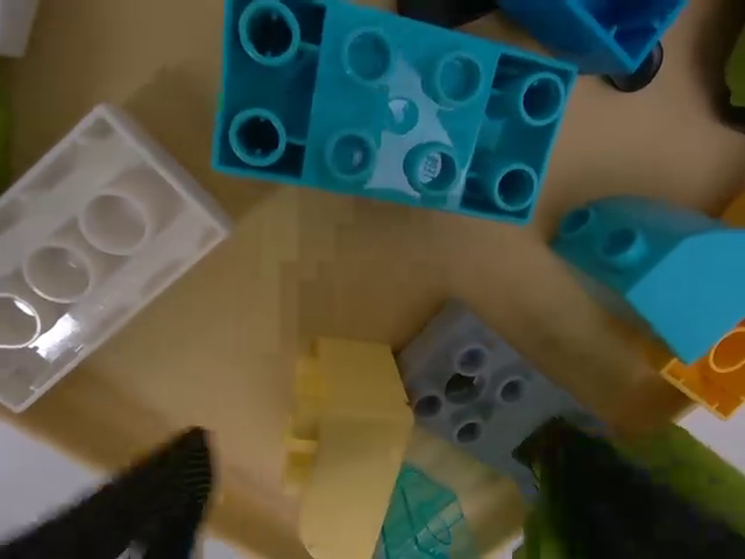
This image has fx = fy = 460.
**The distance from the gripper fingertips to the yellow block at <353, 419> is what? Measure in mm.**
That's about 10 mm.

